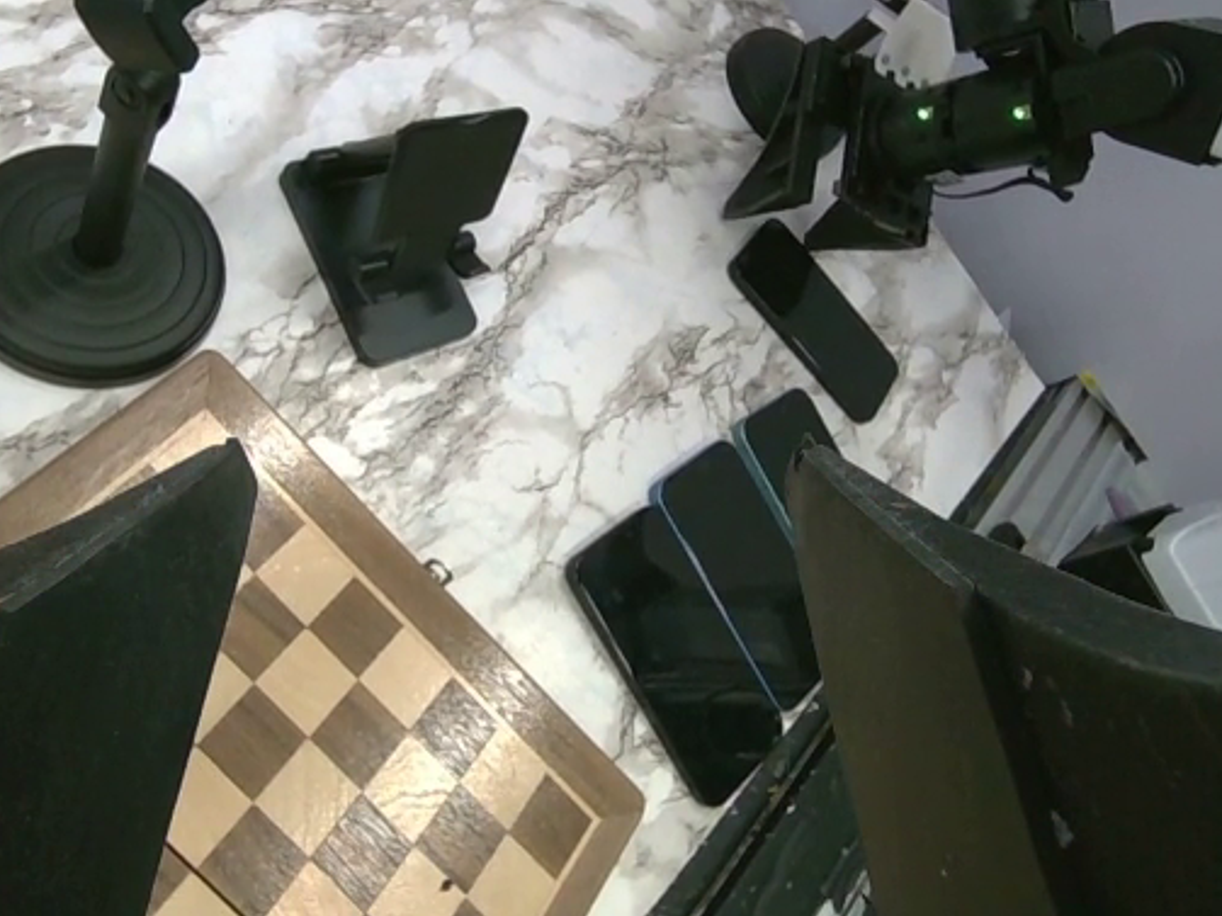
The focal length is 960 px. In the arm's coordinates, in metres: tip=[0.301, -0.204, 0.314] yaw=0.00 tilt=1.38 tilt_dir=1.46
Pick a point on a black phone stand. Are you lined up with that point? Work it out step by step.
Black phone stand: at (382, 205)
Spot straight below the gripper: (173, 696)
Gap right in the image ~ 0.038 m
Gap up in the image ~ 0.196 m
Image right, in the arm's axes = (cos(yaw), sin(yaw)) = (cos(0.00), sin(0.00)) = (1.000, 0.000)
Image up, in the arm's axes = (-sin(yaw), cos(yaw)) = (0.000, 1.000)
Move = gap right * image right + gap up * image up = 0.038 * (1.000, 0.000) + 0.196 * (0.000, 1.000) = (0.038, 0.196) m
Goal = tip + move = (0.301, -0.204) + (0.038, 0.196) = (0.339, -0.008) m
Distance to move = sqrt(0.038**2 + 0.196**2) = 0.200 m
Lined up (within 0.02 m)? 0.200 >= 0.02, so no
